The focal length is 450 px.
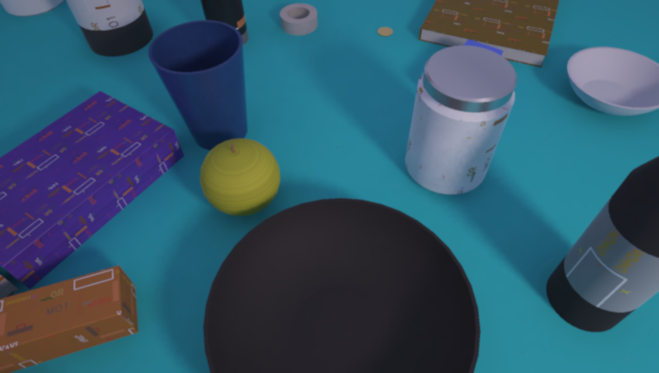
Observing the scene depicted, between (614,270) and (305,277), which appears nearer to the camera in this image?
(614,270)

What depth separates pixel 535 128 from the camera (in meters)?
0.508

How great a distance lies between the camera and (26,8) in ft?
2.187

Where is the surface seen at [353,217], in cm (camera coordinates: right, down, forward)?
(2.2, 2.8, 39.2)

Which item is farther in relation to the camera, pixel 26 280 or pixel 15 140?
pixel 15 140

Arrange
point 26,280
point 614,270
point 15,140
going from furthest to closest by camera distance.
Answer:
point 15,140, point 26,280, point 614,270

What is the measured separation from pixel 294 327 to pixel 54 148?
0.985ft

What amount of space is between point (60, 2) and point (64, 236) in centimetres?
47.9

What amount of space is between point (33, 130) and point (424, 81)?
44.9 centimetres

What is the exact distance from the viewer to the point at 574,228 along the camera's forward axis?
0.423m

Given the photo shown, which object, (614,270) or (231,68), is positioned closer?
(614,270)

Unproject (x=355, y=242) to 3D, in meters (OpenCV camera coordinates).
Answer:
(0.023, 0.049, 0.396)

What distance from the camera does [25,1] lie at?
2.163ft

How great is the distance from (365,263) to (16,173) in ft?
1.115

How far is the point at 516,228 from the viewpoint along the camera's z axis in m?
0.424

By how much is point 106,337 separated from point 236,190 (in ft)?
0.511

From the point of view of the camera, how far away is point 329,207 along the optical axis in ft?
1.275

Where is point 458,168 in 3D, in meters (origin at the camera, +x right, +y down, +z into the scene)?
(0.120, -0.017, 0.413)

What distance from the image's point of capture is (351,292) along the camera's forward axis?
1.252 ft

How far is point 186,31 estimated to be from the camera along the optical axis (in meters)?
0.455

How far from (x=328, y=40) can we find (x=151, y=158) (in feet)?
1.007

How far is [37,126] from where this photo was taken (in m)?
0.526

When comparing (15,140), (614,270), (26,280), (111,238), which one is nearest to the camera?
(614,270)
